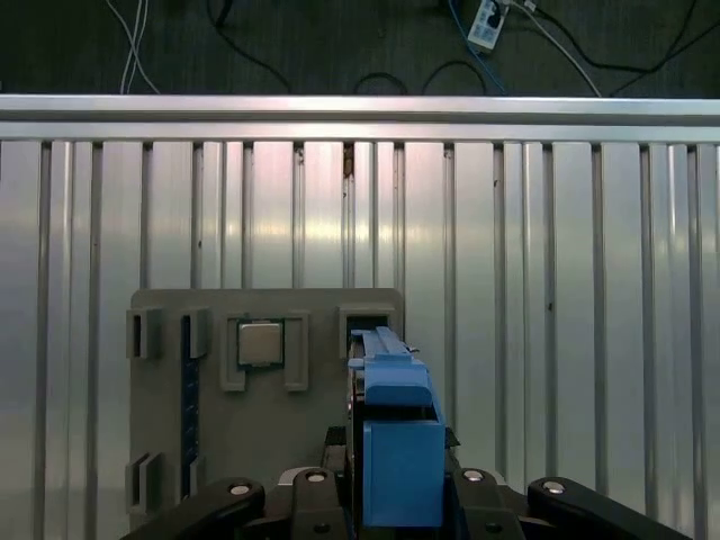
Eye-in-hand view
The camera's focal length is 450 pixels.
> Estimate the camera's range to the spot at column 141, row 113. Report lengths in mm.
353 millimeters
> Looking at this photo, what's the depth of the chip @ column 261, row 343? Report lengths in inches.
13.0 inches
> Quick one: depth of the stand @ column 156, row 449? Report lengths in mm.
335 millimeters
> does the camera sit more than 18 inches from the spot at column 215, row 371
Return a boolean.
False
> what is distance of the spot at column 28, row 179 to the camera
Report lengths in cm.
35.0 centimeters
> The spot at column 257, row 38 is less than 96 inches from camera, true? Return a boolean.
True
